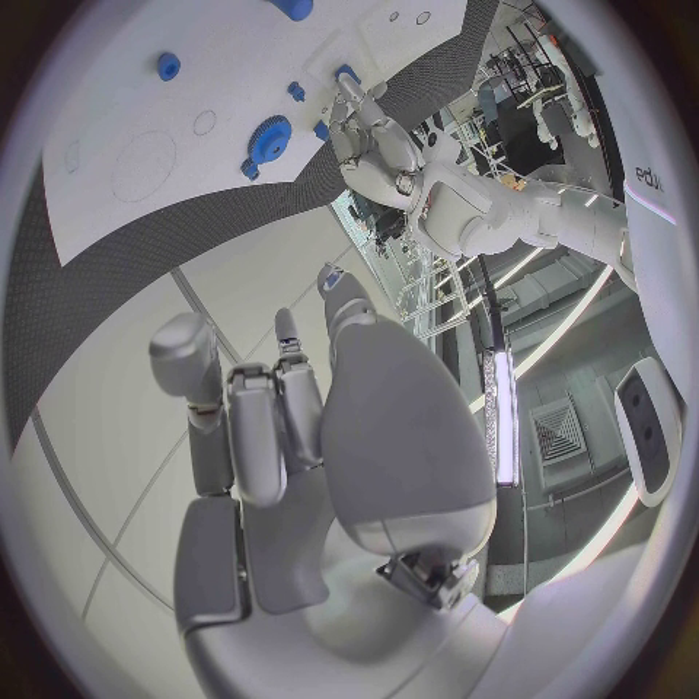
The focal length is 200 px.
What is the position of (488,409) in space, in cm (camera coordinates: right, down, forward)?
(48.3, 16.1, 54.0)

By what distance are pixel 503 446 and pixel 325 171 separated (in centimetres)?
80.6

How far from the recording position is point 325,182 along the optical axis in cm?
49.3

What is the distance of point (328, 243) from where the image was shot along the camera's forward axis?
1375 mm

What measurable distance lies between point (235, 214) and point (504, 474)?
2.789 feet

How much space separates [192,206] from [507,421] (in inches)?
33.27

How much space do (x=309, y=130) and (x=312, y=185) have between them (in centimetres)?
23.1

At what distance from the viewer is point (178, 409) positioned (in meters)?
0.843

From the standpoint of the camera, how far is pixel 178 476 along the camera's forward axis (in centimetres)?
80.3

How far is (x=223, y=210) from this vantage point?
0.261 meters

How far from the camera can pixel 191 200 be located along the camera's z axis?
0.180 metres

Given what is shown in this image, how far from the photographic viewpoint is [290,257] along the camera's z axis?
3.871ft

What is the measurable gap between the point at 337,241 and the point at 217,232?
1.242 m

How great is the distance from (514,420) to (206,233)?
867mm

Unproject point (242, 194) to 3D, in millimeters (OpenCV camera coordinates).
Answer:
(-170, -209, 267)

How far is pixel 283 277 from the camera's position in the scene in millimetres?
1158

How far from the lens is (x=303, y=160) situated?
308 mm

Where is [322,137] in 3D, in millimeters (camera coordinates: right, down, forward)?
(-33, -264, 238)
